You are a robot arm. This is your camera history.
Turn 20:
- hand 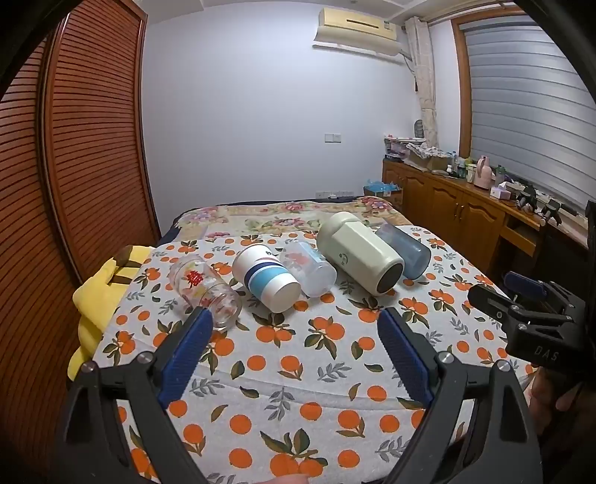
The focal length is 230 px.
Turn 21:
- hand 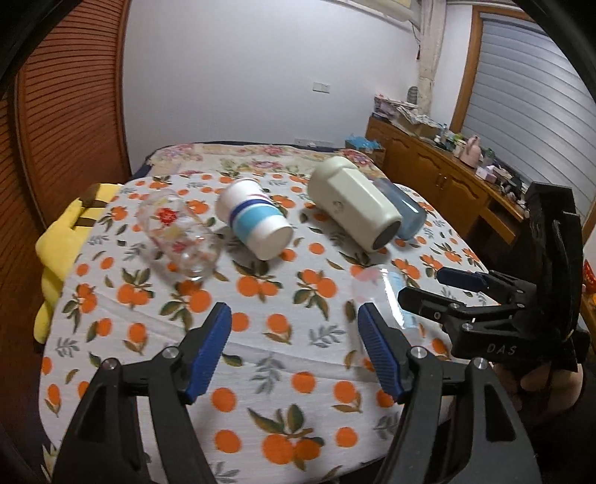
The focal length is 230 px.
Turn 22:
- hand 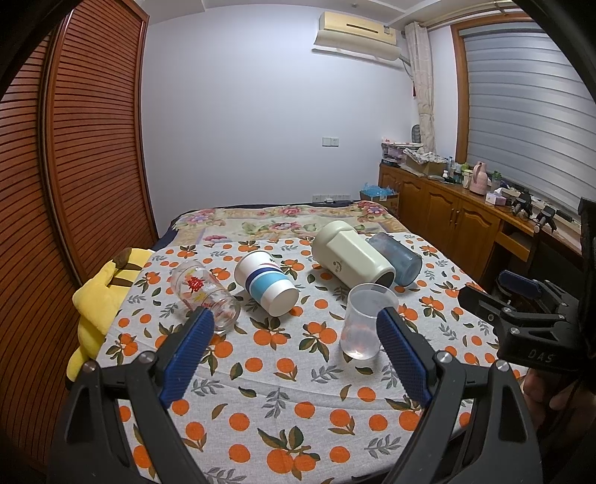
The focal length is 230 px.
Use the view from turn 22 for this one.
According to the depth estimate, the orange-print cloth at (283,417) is 18 cm from the camera.
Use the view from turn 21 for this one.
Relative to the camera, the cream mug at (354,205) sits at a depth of 28 cm.
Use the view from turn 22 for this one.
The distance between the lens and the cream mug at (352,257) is 34 cm.
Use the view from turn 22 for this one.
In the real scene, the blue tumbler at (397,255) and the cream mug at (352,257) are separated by 9 cm, point to point.
